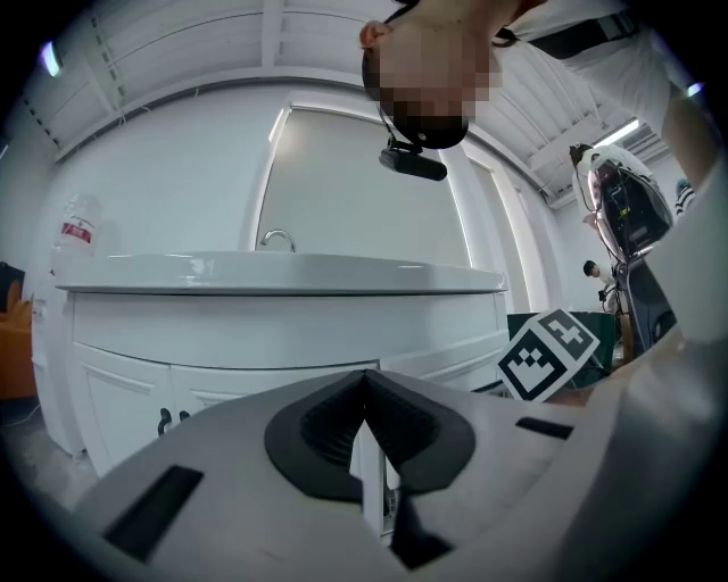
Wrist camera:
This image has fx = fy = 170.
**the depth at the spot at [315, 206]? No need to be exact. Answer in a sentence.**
Its depth is about 97 centimeters.

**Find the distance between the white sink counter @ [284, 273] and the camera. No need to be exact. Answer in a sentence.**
That's 19 centimeters.

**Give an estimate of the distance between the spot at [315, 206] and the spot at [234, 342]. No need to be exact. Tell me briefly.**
Around 99 centimeters.

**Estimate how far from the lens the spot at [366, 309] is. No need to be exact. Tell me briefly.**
24 centimeters from the camera.

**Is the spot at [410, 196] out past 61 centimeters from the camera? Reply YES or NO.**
YES.

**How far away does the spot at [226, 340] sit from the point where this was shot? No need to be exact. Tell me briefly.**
Looks like 17 centimeters.

